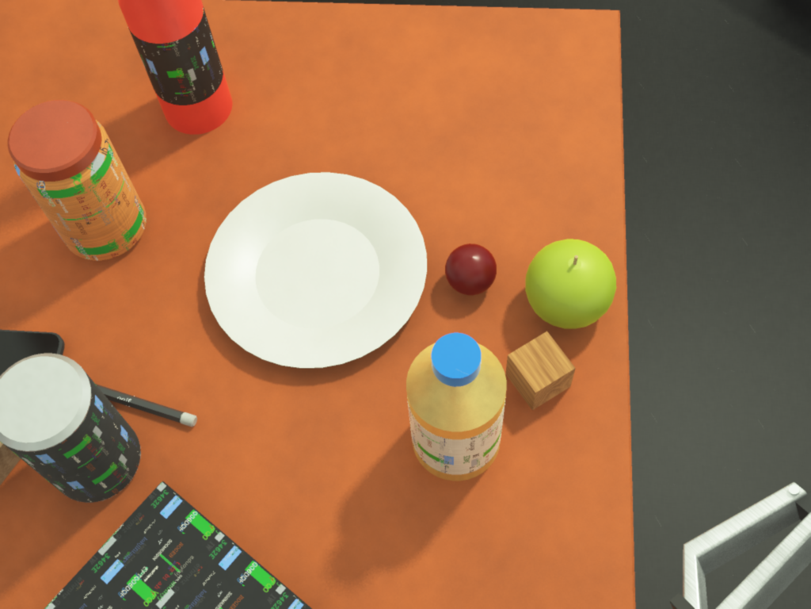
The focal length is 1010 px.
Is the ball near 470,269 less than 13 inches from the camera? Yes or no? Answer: no
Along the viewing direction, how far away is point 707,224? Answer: 67.9 inches from the camera.
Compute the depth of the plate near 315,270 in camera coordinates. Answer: Roughly 31.6 inches from the viewpoint.
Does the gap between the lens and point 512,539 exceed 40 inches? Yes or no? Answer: no
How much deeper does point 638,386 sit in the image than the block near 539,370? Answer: Point 638,386 is 34.4 inches farther back.
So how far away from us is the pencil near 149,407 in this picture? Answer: About 29.6 inches from the camera.
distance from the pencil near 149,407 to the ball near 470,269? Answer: About 10.3 inches.
